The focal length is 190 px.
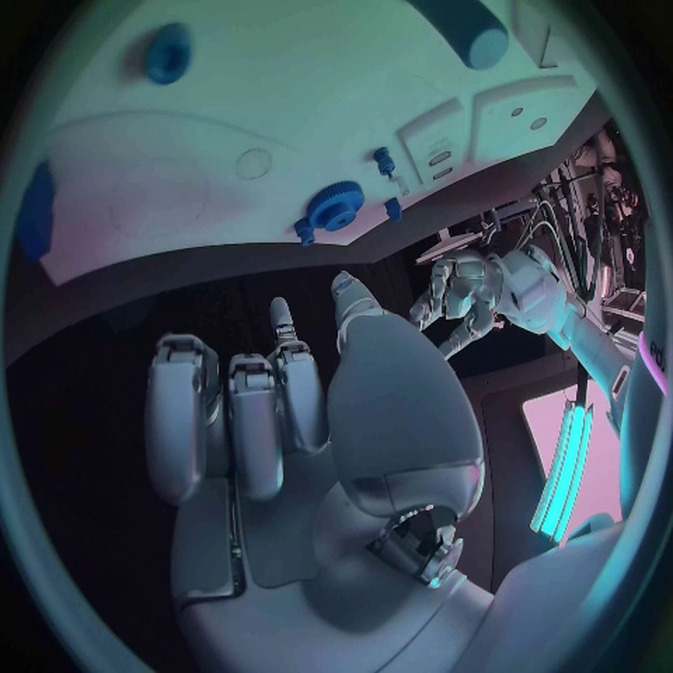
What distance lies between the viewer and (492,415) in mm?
1719

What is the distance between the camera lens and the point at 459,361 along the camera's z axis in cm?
275.7

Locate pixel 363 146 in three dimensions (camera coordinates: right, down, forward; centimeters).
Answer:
(2.4, -11.3, 11.3)

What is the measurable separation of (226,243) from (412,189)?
0.229m

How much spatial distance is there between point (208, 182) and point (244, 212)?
0.049m

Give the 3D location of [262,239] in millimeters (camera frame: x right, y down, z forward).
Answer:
(-77, -88, 195)

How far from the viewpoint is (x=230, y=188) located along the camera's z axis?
0.102m

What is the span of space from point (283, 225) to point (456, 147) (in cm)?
18.6

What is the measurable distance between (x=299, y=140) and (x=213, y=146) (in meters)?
0.050

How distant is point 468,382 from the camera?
2550 mm

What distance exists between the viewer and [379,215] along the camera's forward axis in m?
0.264

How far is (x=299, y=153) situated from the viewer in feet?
0.331

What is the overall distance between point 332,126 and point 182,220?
0.374 feet

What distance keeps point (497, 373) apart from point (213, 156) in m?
3.497

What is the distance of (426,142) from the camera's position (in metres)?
0.109

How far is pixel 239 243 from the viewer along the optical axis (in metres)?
0.179

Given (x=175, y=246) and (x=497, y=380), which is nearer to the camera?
(x=175, y=246)

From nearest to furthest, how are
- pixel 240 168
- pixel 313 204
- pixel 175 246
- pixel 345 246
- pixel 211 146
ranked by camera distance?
pixel 211 146 → pixel 240 168 → pixel 175 246 → pixel 313 204 → pixel 345 246

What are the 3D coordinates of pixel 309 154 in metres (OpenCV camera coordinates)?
(-0.015, -0.098, 0.106)

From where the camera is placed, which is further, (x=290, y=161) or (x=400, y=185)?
(x=400, y=185)

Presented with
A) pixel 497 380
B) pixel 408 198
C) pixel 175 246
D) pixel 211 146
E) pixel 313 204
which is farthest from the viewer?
pixel 497 380

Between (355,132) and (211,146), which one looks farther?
(355,132)

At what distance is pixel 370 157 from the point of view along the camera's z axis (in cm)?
12.9
